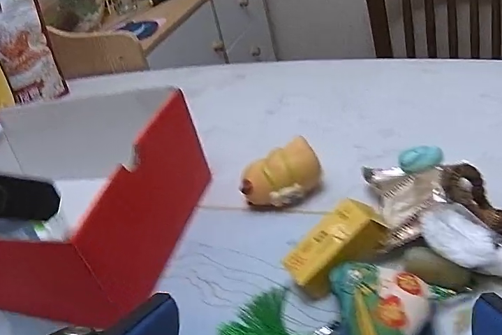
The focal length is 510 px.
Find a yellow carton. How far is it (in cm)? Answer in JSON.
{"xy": [331, 245], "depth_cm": 40.3}
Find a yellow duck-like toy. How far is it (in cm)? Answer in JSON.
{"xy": [283, 171], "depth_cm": 49.3}
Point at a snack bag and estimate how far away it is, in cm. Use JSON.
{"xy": [7, 31], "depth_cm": 75.1}
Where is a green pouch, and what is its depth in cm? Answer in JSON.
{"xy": [384, 315], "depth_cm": 34.2}
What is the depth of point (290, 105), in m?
0.66
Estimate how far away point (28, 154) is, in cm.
61.7
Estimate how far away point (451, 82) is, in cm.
64.2
